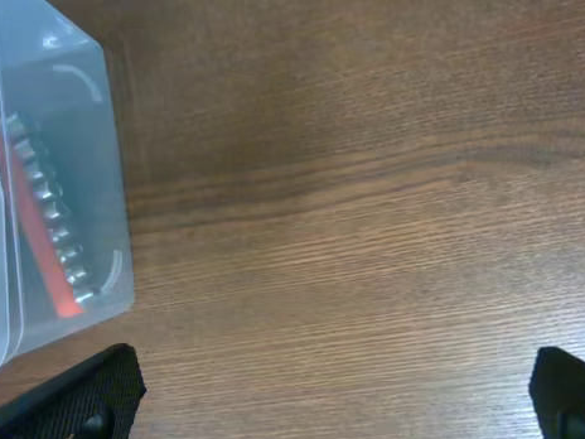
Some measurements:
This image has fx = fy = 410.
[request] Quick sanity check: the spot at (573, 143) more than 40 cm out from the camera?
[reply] no
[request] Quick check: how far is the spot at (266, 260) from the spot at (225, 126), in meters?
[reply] My estimate is 0.080 m.
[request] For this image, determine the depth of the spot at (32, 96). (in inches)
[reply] Around 10.6 in.
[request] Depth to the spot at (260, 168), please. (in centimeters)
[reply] Its depth is about 23.4 cm.
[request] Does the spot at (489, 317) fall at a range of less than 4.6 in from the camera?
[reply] no
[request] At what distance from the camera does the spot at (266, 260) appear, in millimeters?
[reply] I'd say 231 mm.
